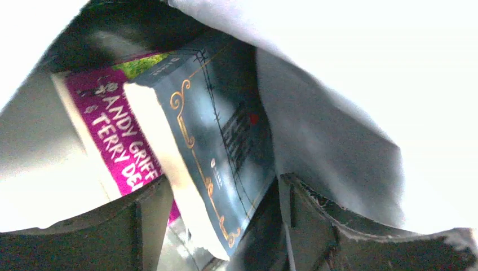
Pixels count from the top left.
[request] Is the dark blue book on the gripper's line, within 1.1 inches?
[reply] No.
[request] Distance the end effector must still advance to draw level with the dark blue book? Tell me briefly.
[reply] 0.7 inches from the fingertips.
